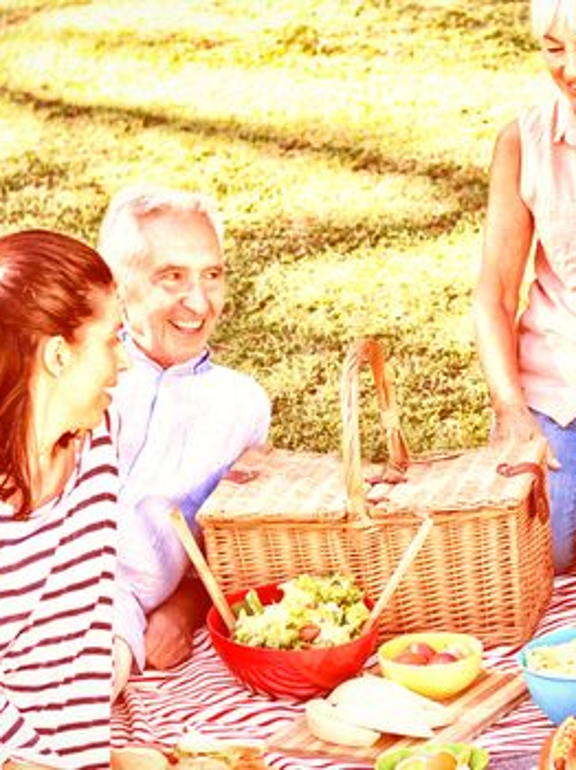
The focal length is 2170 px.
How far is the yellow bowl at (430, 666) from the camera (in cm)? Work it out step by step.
Opposite edges: (375, 664), (483, 669)
True size ≈ 23.7 cm
Apparent size = sqrt((483 - 375)^2 + (669 - 664)^2) = 108 px
Depth = focal length * true size / apparent size = 2170 * 23.7 / 108 = 476.2 cm
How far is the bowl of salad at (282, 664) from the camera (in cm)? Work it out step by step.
Opposite edges: (215, 613), (349, 679)
True size ≈ 33.8 cm
Apparent size = sqrt((349 - 215)^2 + (679 - 613)^2) = 149 px
Depth = focal length * true size / apparent size = 2170 * 33.8 / 149 = 492.3 cm
